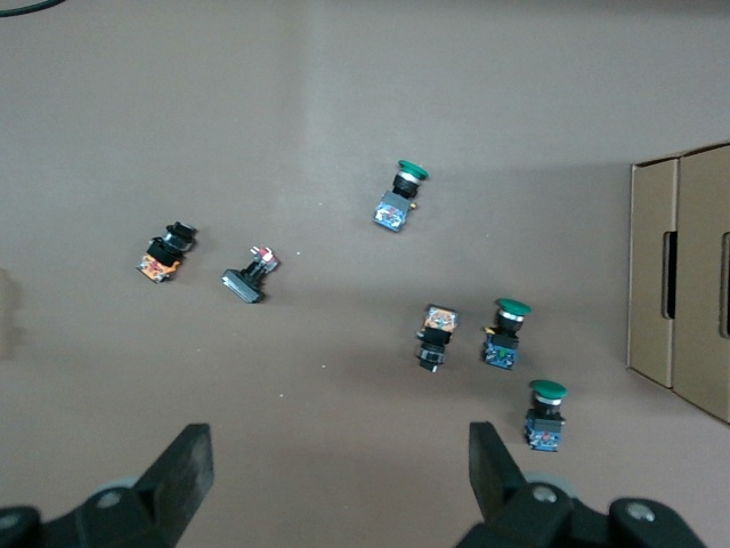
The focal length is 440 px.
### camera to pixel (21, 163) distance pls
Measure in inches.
About 22.1 inches.

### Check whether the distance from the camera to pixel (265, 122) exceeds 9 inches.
Yes.

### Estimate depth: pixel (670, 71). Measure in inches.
About 19.6 inches.

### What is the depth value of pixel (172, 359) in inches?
About 22.5 inches.

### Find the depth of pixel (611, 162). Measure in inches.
About 20.2 inches.

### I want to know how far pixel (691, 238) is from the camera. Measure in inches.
About 16.2 inches.

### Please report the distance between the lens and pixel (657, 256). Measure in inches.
About 18.3 inches.

